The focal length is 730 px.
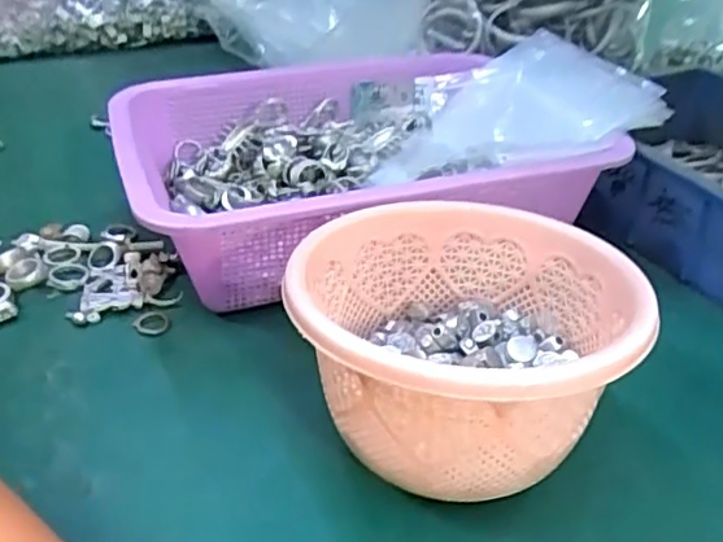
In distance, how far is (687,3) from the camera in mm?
701

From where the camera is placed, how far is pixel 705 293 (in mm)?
450

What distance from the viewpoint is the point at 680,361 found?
1.286 feet

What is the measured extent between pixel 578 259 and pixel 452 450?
11.8 cm

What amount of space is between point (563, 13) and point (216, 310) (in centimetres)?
39.2

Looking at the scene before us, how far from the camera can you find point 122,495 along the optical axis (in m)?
0.32

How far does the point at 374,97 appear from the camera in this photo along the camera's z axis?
1.889ft

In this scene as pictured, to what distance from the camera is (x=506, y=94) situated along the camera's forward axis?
544mm

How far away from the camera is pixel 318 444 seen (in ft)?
1.14

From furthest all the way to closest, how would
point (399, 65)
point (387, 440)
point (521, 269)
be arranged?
point (399, 65), point (521, 269), point (387, 440)

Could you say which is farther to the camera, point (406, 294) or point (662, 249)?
point (662, 249)

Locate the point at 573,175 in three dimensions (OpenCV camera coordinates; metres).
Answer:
(0.123, -0.056, 0.426)

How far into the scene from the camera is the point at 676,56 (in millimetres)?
687

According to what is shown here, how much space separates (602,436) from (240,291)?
20.6 centimetres

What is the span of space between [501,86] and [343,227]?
0.26m

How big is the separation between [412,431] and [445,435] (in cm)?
1.3

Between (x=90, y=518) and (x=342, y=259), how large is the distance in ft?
0.51

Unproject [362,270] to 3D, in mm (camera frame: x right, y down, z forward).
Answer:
(1, 0, 362)

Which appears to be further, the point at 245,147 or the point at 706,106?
the point at 706,106

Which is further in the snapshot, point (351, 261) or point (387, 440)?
point (351, 261)

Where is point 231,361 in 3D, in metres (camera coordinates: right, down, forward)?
(-0.071, 0.049, 0.397)

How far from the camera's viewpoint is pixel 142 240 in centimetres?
47.8

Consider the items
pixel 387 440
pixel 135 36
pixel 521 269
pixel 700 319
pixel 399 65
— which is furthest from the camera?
pixel 135 36
